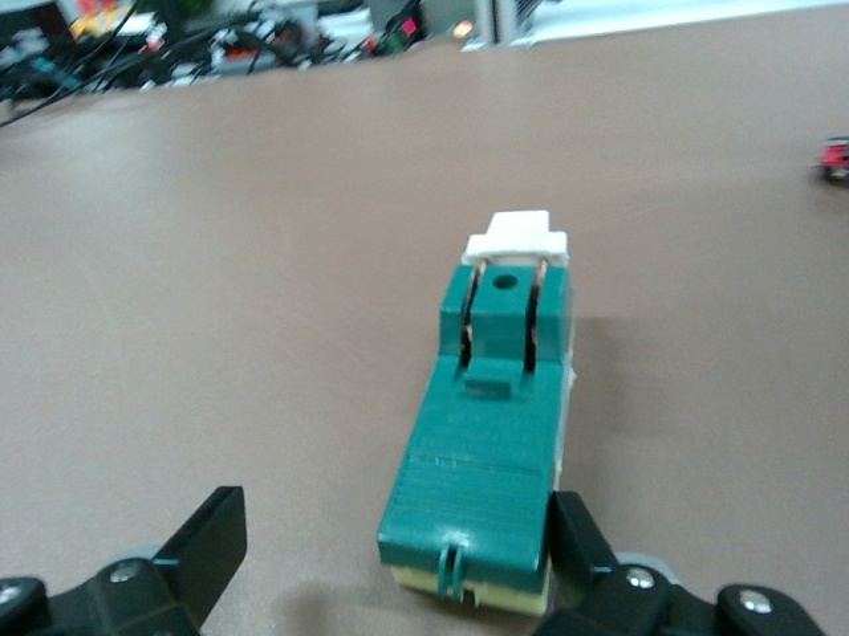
Query: Does reaching the lever at pixel (518, 235) mean moving the hand left or right?
1: right
2: left
Result: 1
Query: Find the gripper-frame vertical offset from the pointing axis to the switch at pixel (498, 436).
1: up by 30mm
2: down by 30mm
Result: 1
Query: By how much should the gripper move forward to bring its tips level with the lever at pixel (518, 235)?
1: 44mm
2: 75mm
Result: 1
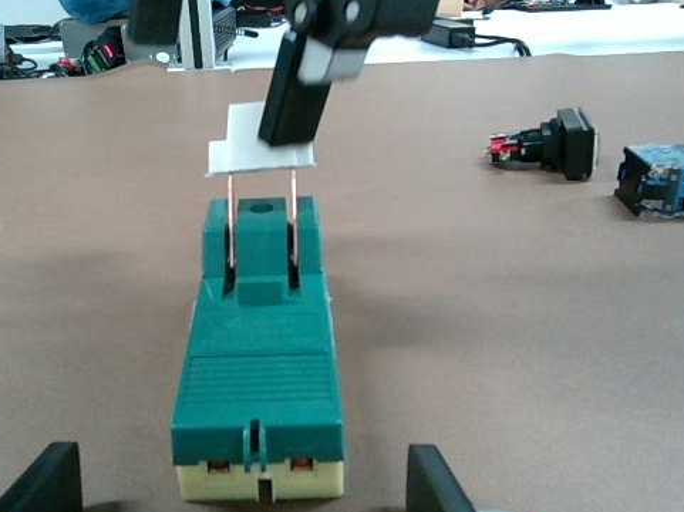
Query: Find the gripper-frame vertical offset from the pointing axis to the green switch.
1: up by 34mm
2: down by 34mm
Result: 1
Query: By how much should the gripper move forward to bring its tips level with the raised white lever?
1: 44mm
2: 20mm
Result: 1
